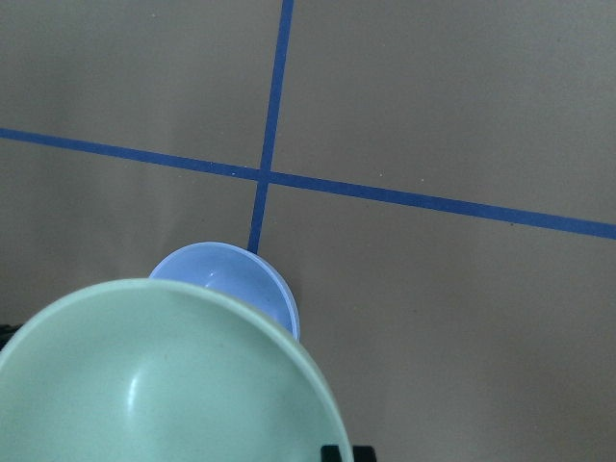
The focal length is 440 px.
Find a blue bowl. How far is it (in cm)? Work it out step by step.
Position in the image: (225, 269)
Edges: (172, 252), (296, 305)
Size in pixels = √((296 − 172)² + (305 − 252)²) = 135 px
Actual size ≈ 10.5 cm
Depth = focal length × actual size / size in pixels = 440 × 10.5 / 135 = 34.2 cm
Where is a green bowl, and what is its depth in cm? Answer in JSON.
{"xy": [133, 370], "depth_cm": 18.8}
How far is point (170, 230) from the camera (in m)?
0.41
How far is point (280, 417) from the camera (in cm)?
18.4
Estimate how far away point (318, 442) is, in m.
0.18
